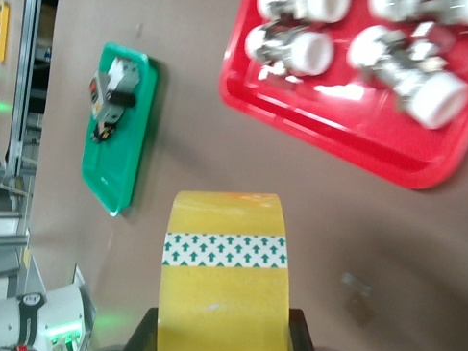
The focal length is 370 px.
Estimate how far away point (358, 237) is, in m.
0.375
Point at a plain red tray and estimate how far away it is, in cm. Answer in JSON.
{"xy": [332, 111], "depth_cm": 40.1}
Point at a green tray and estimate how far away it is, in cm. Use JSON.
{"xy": [110, 165], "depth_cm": 86.5}
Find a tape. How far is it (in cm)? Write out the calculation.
Pixel: (223, 307)
Endpoints: (159, 307), (287, 307)
Size in pixels = 287 - 159 = 128 px
Real size: about 4.6 cm
Depth = focal length * real size / size in pixels = 370 * 4.6 / 128 = 13.3 cm
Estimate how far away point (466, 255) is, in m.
0.300
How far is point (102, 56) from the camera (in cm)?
85.9
